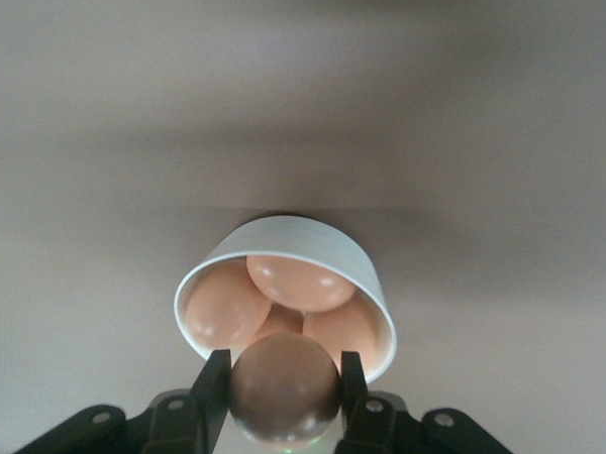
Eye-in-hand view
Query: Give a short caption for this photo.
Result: A robot gripper holds an egg-like object in front of a white container of similar ones.
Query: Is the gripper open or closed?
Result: Partly open, around an egg-like object
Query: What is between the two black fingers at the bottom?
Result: It is a smooth, rounded, brownish object that looks like an egg.
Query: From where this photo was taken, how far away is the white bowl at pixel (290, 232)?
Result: 19.2 centimetres
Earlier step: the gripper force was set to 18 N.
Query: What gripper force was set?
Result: The gripper force was set to 18 N.
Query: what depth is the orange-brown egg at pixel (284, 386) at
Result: 13.4 centimetres
